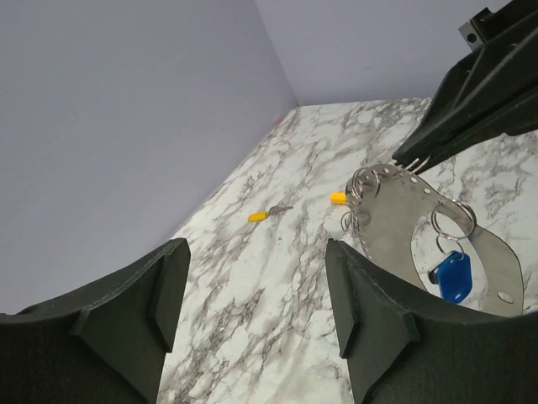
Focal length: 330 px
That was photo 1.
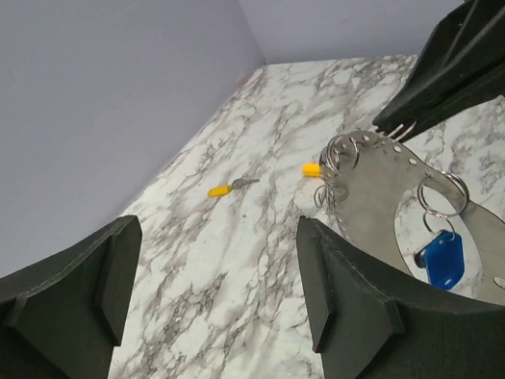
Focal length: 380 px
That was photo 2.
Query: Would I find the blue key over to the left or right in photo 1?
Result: right
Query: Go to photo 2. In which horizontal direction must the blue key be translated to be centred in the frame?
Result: left
